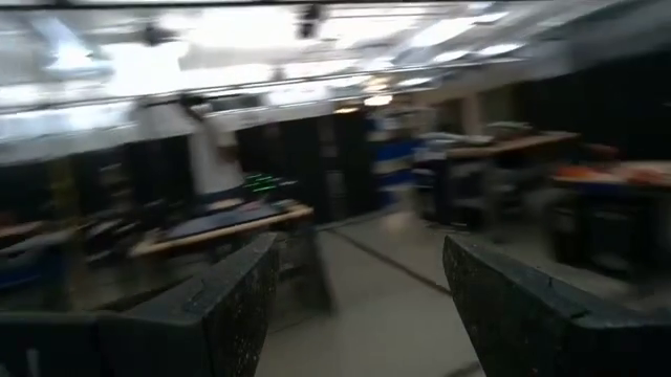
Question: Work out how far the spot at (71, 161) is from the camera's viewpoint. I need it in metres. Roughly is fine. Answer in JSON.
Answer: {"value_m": 3.0}

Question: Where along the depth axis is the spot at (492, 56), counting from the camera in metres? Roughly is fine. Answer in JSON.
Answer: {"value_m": 4.7}

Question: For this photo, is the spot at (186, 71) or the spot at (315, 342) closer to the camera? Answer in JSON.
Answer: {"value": "spot at (315, 342)"}

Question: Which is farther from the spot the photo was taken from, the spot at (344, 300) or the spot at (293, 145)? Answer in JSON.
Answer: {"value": "spot at (293, 145)"}

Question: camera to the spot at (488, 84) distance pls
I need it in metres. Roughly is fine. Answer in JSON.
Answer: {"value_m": 4.8}

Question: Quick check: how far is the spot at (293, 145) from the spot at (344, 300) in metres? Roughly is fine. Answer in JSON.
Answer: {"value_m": 2.3}

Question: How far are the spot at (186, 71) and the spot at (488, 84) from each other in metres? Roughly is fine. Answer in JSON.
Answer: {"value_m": 4.0}

